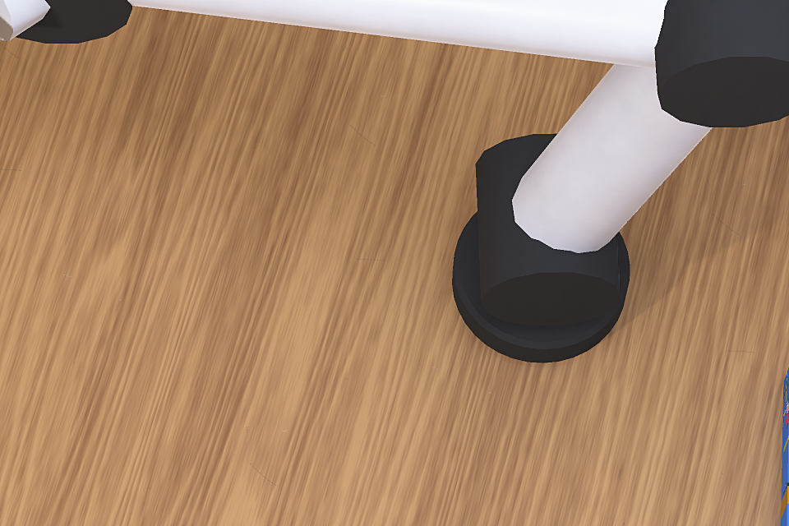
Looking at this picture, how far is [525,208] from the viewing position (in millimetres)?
2248

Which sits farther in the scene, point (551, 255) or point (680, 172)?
point (680, 172)

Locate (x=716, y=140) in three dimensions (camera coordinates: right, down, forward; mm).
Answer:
(246, -93, 2450)

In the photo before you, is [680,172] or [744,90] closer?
[744,90]

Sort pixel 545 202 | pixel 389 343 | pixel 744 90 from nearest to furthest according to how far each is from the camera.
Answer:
pixel 744 90 < pixel 545 202 < pixel 389 343

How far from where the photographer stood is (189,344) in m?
2.373

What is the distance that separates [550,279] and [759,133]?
0.930ft

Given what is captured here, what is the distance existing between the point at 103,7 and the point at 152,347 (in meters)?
0.320

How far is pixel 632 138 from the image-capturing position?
210.2 centimetres

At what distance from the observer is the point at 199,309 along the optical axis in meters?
2.384

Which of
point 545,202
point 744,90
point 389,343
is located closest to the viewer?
point 744,90

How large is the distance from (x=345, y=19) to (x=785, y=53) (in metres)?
0.299

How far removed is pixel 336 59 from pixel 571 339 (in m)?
0.303

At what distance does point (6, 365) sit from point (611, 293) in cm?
45.1

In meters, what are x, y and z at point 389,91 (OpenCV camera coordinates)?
(-0.004, -0.132, 2.461)

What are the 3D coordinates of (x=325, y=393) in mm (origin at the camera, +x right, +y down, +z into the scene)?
(-51, 96, 2360)

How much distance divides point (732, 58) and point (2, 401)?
0.675 metres

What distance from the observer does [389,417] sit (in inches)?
92.63

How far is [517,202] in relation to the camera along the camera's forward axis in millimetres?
2264

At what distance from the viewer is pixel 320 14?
82.15 inches

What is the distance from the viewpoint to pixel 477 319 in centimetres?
235.1

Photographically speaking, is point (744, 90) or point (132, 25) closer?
point (744, 90)

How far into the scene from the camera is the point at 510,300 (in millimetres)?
2288
